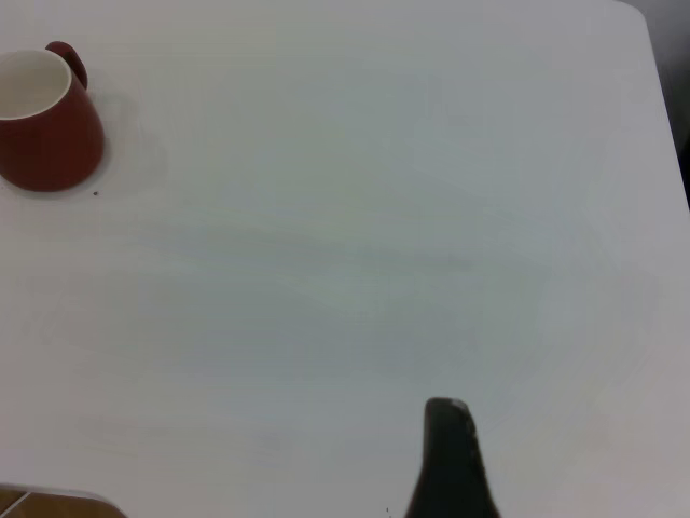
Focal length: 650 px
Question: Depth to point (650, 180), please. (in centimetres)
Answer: 59.0 centimetres.

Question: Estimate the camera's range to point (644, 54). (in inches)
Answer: 26.4 inches.

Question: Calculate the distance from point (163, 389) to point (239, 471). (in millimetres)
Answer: 83 millimetres.

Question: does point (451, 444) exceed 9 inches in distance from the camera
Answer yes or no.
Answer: No.

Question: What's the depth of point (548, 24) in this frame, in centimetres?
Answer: 68.8 centimetres.

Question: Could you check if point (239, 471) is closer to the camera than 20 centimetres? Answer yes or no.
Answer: No.

